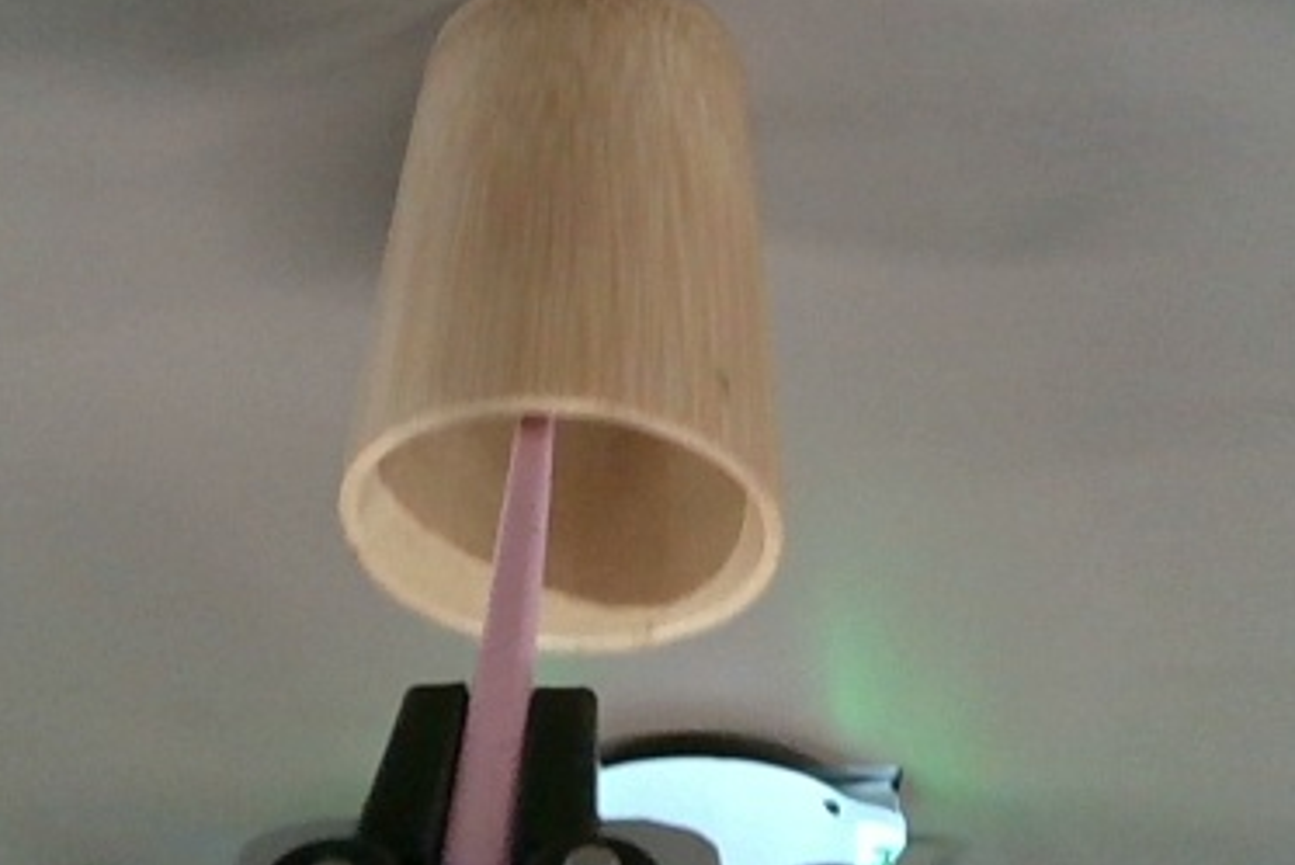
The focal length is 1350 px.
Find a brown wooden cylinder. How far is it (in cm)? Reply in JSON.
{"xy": [574, 265], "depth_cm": 23.8}
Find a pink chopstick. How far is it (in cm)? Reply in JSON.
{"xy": [484, 811], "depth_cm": 13.3}
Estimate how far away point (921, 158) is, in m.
0.341
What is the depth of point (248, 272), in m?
0.379
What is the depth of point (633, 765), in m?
0.570
